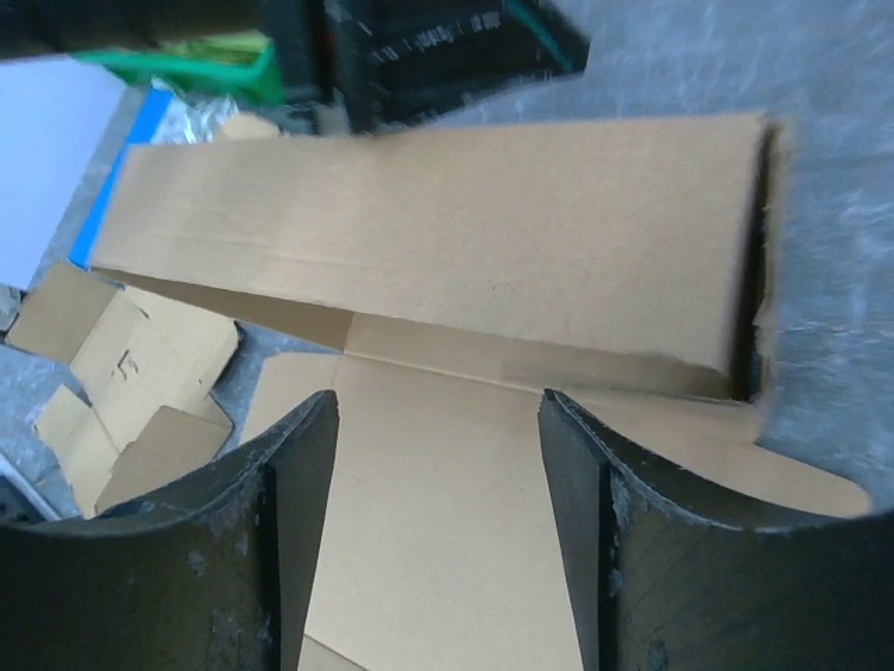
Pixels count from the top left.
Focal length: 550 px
**Would a small pan to the right move the green tray at 256,83 closer to the edge of the picture?
[1] yes
[2] no**
1

**Moving the green tray at 256,83 the least distance sideways to touch a side border, which border, left or right, would it touch?
[1] right
[2] left**
2

